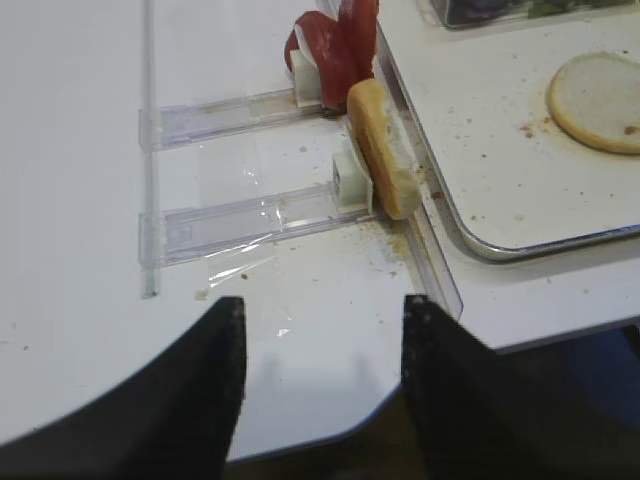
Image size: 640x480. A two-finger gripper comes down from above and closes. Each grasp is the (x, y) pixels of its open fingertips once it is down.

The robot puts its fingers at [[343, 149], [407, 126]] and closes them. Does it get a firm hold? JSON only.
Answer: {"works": true}

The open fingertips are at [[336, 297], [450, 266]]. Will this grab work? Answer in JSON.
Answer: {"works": false, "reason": "misses"}

